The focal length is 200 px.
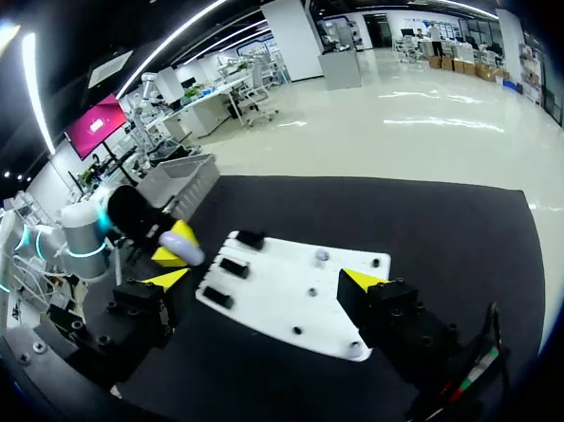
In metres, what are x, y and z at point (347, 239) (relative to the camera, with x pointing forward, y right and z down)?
(0.314, 0.107, 0.047)

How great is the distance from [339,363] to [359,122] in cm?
246.2

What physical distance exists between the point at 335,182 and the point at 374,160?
1.42 metres

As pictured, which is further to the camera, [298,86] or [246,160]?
[298,86]

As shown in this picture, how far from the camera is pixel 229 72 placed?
4.07 m

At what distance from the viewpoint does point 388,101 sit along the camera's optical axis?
2328mm

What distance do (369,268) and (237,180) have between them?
0.41 m

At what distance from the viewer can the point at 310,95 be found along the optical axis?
340.6 centimetres

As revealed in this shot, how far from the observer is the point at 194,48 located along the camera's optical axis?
13.756 ft

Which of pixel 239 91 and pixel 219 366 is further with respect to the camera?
pixel 239 91

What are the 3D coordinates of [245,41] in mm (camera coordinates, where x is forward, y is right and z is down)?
(4566, -1083, -5346)

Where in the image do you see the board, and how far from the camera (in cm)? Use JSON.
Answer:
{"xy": [293, 299], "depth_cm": 27.1}

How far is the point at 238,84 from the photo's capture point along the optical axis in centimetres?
315.9

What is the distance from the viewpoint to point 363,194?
14.40 inches

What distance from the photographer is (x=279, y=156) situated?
83.44 inches

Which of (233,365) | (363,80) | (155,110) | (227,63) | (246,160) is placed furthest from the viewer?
(227,63)

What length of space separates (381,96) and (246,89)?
7.490ft

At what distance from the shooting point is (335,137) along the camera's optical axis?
2.05 meters
